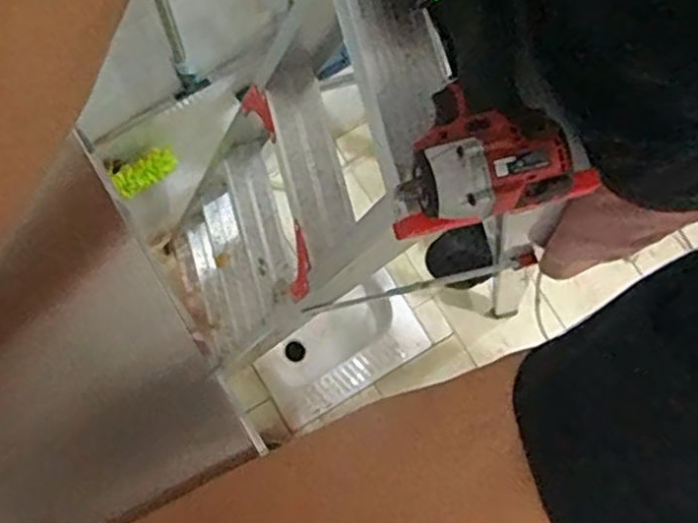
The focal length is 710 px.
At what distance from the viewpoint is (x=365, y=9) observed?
57.6 centimetres

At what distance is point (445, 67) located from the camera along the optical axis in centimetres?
56.2

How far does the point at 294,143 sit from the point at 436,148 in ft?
1.189

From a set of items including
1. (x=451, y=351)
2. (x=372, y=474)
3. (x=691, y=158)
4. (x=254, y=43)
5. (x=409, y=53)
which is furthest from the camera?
(x=451, y=351)

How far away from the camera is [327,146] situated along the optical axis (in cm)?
85.3

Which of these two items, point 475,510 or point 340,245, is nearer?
point 475,510

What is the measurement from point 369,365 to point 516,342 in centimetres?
39.5

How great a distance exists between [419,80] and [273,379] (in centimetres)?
158.9

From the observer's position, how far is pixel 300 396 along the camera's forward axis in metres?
1.984

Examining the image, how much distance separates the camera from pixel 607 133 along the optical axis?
1.739 feet

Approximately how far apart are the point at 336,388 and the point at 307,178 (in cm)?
121.8

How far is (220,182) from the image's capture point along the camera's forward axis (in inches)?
53.93

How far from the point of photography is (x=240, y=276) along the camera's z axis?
4.546 feet

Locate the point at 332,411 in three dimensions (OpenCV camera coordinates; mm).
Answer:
(-47, 410, 1955)

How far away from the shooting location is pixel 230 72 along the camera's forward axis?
54.84 inches

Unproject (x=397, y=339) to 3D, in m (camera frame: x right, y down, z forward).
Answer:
(0.136, 0.223, 2.044)

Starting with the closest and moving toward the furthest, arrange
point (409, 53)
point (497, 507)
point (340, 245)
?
1. point (497, 507)
2. point (409, 53)
3. point (340, 245)

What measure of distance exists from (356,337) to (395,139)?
5.242 feet

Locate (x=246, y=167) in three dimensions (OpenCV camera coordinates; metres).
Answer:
(-0.166, -0.152, 1.142)

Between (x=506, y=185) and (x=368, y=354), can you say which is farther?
(x=368, y=354)

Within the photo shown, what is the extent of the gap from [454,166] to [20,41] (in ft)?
1.040

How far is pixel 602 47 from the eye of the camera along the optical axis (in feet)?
1.707

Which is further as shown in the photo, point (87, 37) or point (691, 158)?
point (691, 158)
